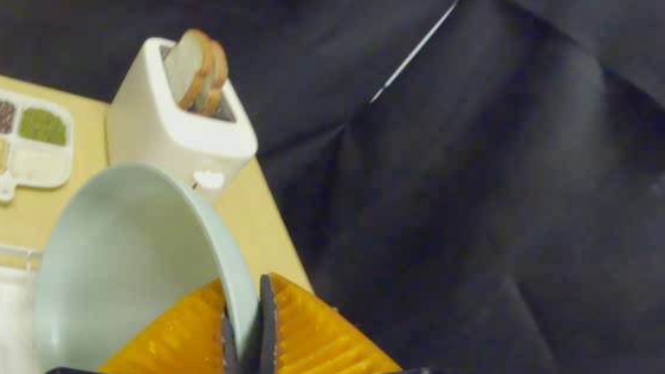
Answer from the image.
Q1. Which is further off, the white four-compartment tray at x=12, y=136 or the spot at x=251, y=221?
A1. the spot at x=251, y=221

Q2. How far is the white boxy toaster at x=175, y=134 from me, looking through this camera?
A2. about 37.0 cm

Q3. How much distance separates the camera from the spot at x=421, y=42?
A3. about 86.6 cm

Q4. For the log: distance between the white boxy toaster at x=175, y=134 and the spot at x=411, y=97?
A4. about 63.0 cm

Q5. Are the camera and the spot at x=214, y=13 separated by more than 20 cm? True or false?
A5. true

